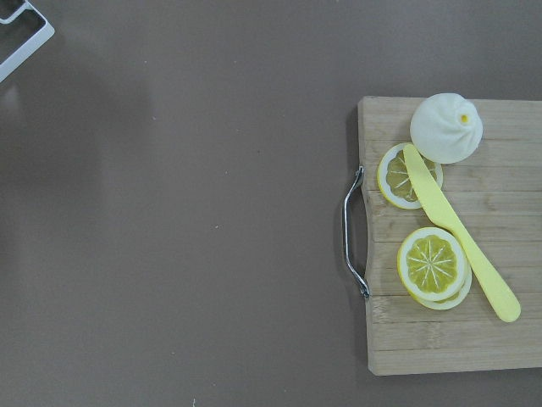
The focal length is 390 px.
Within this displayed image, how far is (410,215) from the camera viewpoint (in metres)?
0.341

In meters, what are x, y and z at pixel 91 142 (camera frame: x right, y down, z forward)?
(-0.152, -0.053, 0.334)

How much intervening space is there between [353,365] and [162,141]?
0.825ft

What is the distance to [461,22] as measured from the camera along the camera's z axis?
38.1 centimetres

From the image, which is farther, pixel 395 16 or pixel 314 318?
pixel 395 16

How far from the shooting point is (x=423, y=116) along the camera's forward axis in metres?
0.325

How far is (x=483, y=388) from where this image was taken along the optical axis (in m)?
0.340

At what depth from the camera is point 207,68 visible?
352mm

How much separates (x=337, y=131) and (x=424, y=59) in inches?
4.41

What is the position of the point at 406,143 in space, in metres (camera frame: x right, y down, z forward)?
(0.117, -0.054, 0.343)

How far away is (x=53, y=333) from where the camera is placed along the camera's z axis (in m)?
0.313

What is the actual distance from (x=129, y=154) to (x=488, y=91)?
1.106 ft

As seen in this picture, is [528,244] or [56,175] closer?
[56,175]

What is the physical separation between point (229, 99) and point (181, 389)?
0.810 feet

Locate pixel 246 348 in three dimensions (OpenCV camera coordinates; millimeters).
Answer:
(-21, 118, 326)

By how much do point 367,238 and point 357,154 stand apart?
76mm

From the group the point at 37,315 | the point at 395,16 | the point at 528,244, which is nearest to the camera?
the point at 37,315

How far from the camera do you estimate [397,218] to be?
0.340 m

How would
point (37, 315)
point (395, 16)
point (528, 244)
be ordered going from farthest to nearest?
1. point (395, 16)
2. point (528, 244)
3. point (37, 315)

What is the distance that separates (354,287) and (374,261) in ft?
0.096

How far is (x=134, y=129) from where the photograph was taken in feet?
1.113

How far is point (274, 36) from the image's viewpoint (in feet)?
1.187

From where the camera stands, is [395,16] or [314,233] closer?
[314,233]
